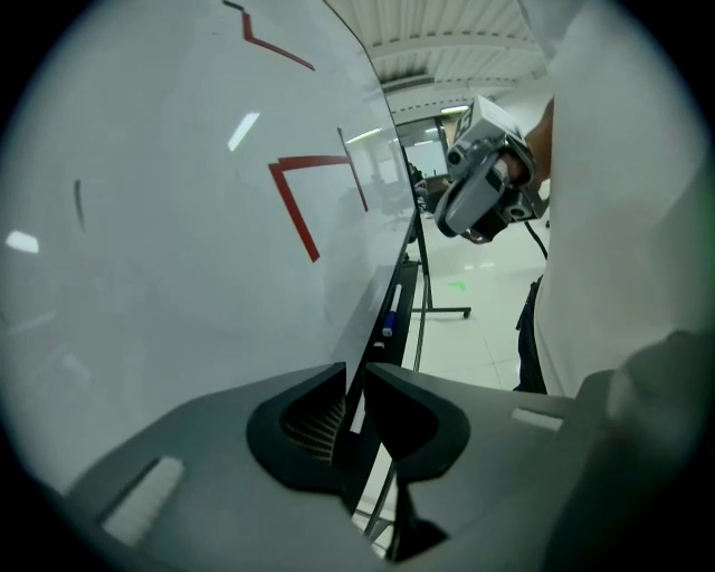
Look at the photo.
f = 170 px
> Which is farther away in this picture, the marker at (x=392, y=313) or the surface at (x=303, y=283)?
marker at (x=392, y=313)
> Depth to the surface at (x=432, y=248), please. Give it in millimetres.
2221
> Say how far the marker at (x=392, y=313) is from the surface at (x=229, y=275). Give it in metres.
0.217
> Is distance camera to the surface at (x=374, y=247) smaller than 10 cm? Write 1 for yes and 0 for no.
0
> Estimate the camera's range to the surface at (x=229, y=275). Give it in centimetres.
7.4
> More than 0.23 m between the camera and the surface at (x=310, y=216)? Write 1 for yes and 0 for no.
0
